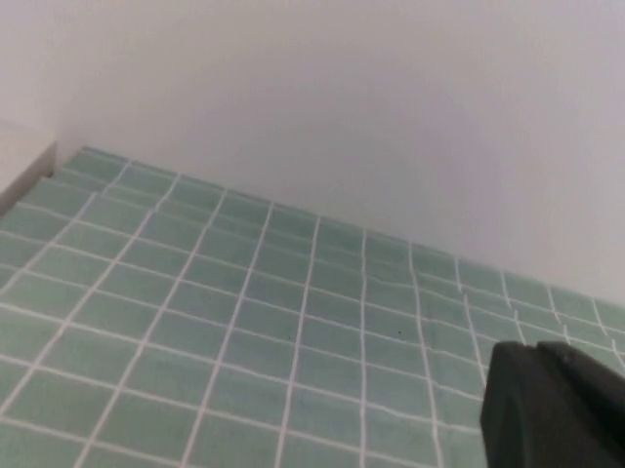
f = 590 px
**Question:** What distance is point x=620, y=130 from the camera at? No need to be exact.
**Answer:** 46 cm.

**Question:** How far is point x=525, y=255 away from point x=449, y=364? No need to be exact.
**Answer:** 20 cm.

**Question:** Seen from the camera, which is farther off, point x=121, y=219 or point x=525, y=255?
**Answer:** Point x=525, y=255.

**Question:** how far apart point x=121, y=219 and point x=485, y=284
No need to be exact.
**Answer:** 29 cm.

